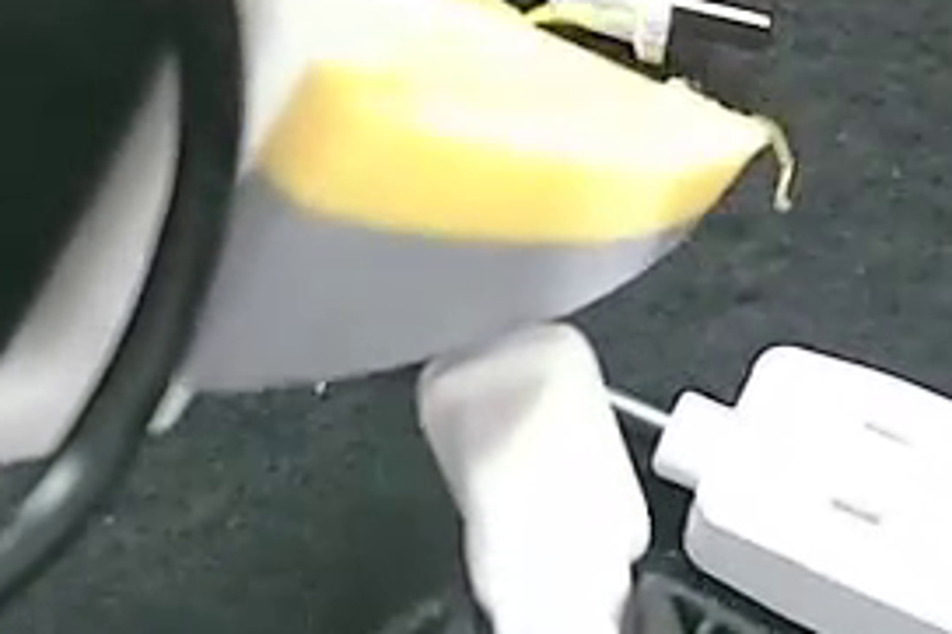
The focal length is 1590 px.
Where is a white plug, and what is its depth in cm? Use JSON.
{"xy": [537, 478], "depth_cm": 13.3}
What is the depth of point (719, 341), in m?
0.223
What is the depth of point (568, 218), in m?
0.118
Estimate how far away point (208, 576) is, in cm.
19.7
